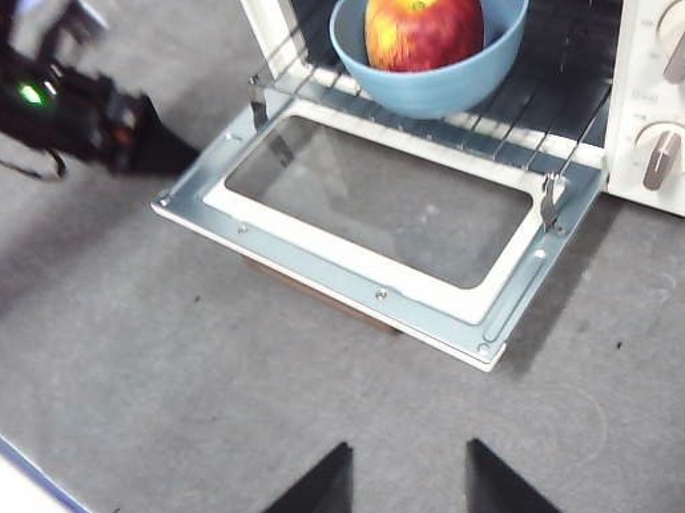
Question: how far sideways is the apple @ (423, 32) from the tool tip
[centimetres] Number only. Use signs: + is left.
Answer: -0.9

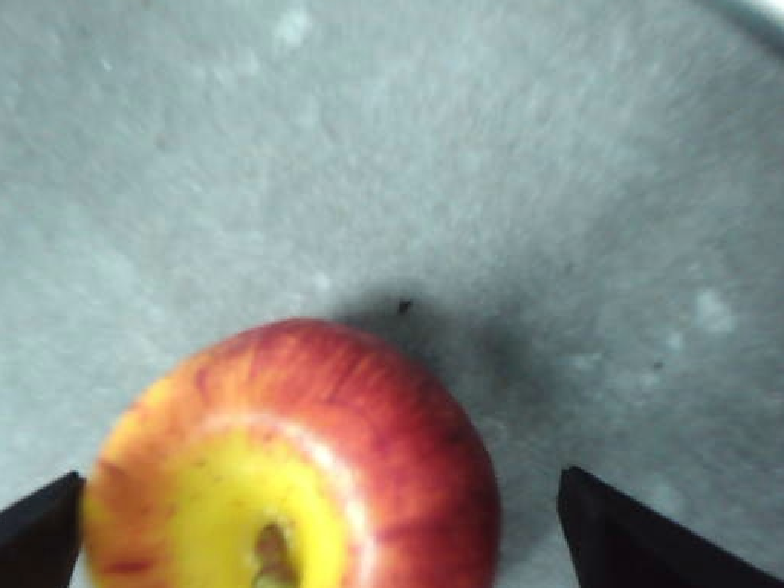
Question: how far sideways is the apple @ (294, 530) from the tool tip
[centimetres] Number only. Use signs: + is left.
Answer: 0.6

